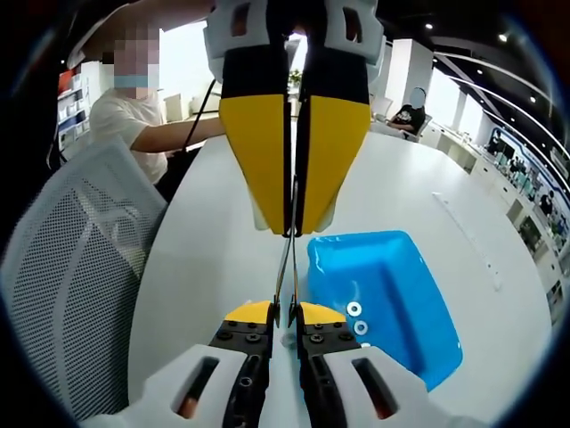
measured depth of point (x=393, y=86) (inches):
109.6
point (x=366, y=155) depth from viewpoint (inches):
18.5
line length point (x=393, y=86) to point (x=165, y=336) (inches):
181.1
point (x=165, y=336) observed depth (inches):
5.0
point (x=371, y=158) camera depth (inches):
18.2
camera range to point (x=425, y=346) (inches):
4.7
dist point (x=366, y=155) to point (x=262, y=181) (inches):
19.6
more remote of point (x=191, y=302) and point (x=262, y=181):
point (x=191, y=302)
